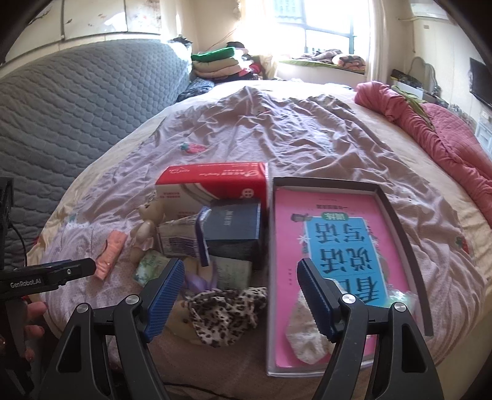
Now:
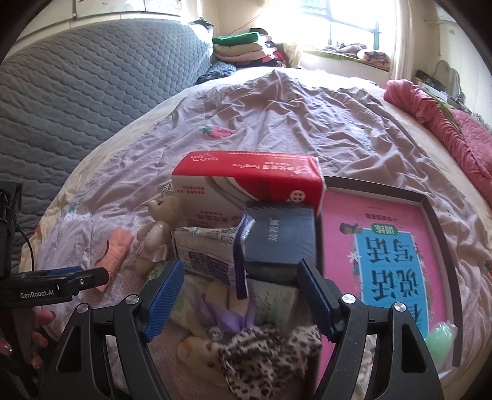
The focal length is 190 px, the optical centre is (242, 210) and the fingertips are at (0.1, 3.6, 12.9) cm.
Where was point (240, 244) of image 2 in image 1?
[199, 224]
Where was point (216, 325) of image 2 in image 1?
[189, 289]
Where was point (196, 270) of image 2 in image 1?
[175, 252]
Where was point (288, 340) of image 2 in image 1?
[239, 294]
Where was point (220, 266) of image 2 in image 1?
[188, 243]
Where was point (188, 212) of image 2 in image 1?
[169, 213]
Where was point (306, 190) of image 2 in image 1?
[254, 188]
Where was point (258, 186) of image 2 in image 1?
[218, 188]
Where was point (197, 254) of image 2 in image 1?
[174, 238]
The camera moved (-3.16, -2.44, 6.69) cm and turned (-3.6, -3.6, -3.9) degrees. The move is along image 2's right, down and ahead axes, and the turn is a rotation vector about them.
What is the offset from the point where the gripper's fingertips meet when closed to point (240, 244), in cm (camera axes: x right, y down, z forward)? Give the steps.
Same point in image 1: (199, 224)
Lens distortion: small
Without the rotation = (199, 224) rotated by (3.6, 3.6, 3.9) degrees = (211, 209)
Shift in y = 209 - 244 = -35 px
Pixels from centre = 209 - 210 = -1 px
Depth = (focal length * move down - pixels from centre * move ahead) / shift = (190 * (-2.44) - (-1) * 6.69) / (-35) = (-463.6 - (-6.69)) / (-35) = -456.91 / (-35) = 13.1 cm
Right of the camera = (x - centre x) * depth / focal length = (240 - 242) * 13.1 / 190 = -0.1 cm
Down from the camera = (y - centre y) * depth / focal length = (244 - 210) * 13.1 / 190 = 2.3 cm
From the fingertips = (right, down, depth) - fingertips = (-0.1, 2.3, 13.1) - (0.1, 3.6, 12.9) = (-0.2, -1.3, 0.2) cm
Between the fingers? maybe
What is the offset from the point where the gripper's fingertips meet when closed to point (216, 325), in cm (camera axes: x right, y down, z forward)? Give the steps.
Same point in image 1: (189, 289)
Lens distortion: too large to triangulate
Depth by eye ≈ 13.6 cm
Right of the camera ≈ -2.1 cm
Down from the camera ≈ 9.5 cm
From the fingertips = (right, down, depth) - fingertips = (-2.1, 9.5, 13.6) - (0.1, 3.6, 12.9) = (-2.2, 5.9, 0.7) cm
Between the fingers? no
